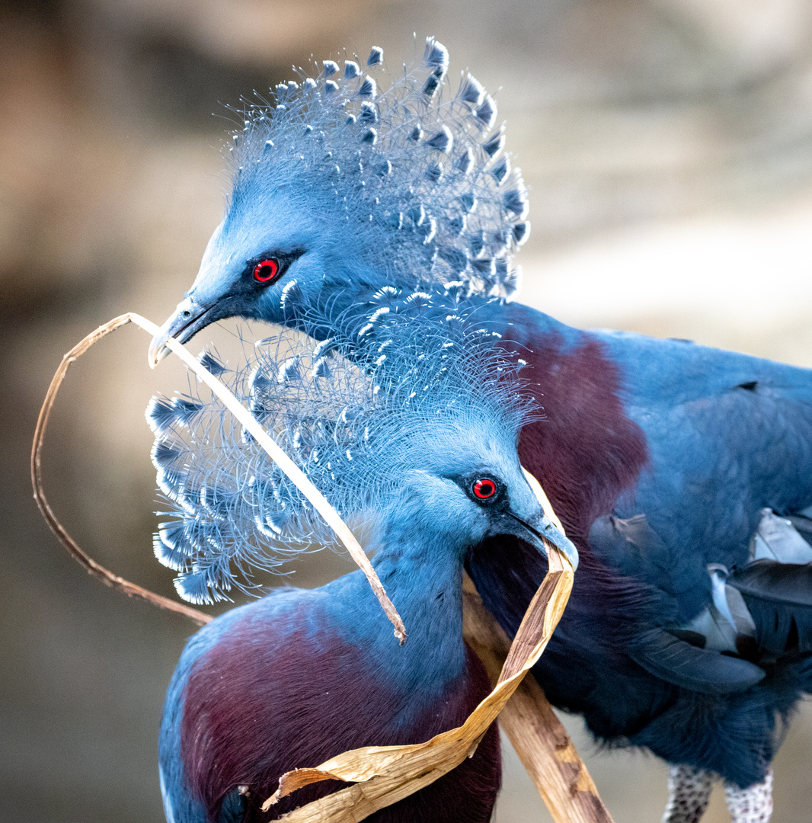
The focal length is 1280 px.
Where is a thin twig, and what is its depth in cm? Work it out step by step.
Position in the image: (248, 424)
Opposite edges: (48, 398), (403, 625)
Span in the image = √((403 - 48)² + (625 - 398)²) = 421 px
Real span ≈ 18.0 cm
Depth = focal length · real span / span in the image = 1280 · 18.0 / 421 = 54.7 cm
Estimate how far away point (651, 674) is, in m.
0.704
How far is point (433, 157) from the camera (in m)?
0.629
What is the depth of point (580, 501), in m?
0.663
